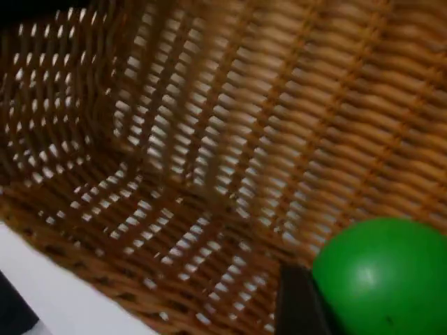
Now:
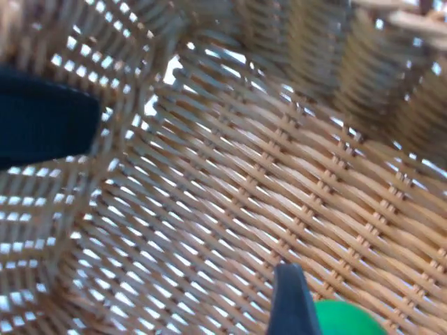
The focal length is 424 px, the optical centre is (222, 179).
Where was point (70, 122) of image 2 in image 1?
moved
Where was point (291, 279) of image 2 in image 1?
on the gripper
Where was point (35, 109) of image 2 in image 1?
moved
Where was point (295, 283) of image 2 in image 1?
on the gripper
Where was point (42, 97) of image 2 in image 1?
moved
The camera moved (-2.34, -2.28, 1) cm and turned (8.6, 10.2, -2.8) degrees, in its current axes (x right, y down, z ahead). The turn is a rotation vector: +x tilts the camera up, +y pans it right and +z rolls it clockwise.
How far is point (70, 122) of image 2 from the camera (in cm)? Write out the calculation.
In image 1: it moved, so can't triangulate
Estimated depth ≈ 16.3 cm
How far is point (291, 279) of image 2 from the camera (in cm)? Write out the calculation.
In image 1: it moves with the camera, so can't triangulate
Estimated depth ≈ 10.6 cm
